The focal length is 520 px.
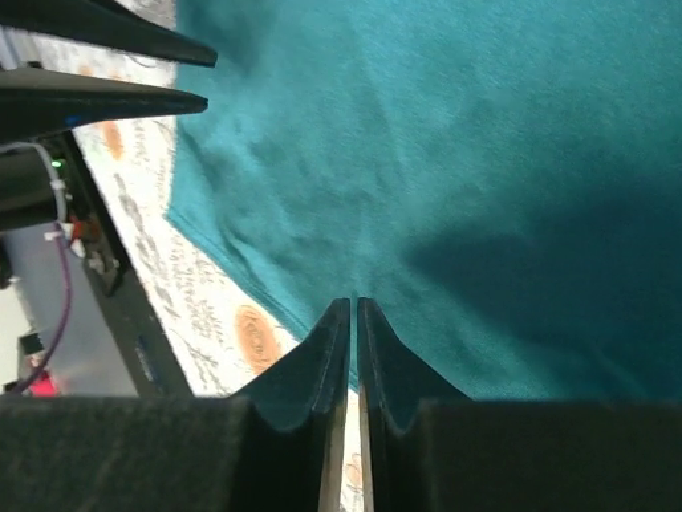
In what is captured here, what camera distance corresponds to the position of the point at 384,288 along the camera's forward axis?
0.18 metres

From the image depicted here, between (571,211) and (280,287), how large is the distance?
13.5 centimetres

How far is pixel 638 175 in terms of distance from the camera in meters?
0.11

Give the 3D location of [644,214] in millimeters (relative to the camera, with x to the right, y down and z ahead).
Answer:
(66, -9, 110)

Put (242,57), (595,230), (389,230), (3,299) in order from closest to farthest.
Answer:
1. (595,230)
2. (389,230)
3. (242,57)
4. (3,299)

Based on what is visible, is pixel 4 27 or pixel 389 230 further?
pixel 389 230

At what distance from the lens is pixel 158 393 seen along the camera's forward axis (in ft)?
1.36

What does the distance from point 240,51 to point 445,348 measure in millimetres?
135

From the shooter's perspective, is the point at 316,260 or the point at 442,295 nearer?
the point at 442,295

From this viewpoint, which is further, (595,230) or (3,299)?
(3,299)

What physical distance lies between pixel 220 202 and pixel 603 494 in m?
0.23

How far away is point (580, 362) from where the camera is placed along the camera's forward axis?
0.13 meters

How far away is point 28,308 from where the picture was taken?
2.603ft

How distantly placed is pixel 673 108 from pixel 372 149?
0.09 metres

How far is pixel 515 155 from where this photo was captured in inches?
5.05

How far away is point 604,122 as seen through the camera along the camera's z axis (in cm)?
11.0

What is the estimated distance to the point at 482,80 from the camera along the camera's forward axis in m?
0.13

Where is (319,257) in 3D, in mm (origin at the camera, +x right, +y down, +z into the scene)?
(-8, 1, 204)

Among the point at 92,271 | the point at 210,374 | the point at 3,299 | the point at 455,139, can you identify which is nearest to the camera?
the point at 455,139

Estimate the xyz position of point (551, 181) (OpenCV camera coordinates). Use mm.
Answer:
(51, -18, 123)

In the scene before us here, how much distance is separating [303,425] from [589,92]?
0.336 ft

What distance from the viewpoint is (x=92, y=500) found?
0.101ft
